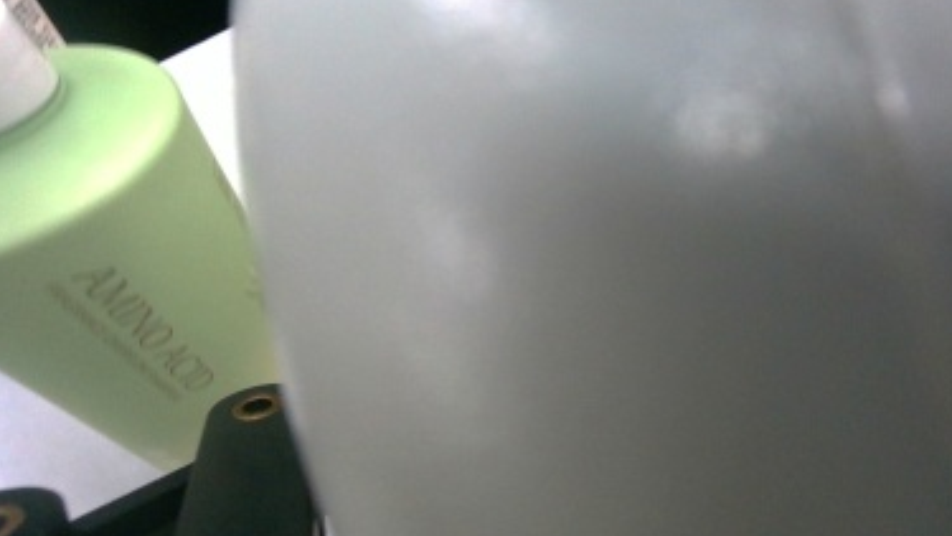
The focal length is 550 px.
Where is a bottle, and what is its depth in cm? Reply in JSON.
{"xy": [118, 318], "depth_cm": 13.8}
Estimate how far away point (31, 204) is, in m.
0.124
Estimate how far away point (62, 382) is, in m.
0.146
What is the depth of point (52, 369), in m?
0.141
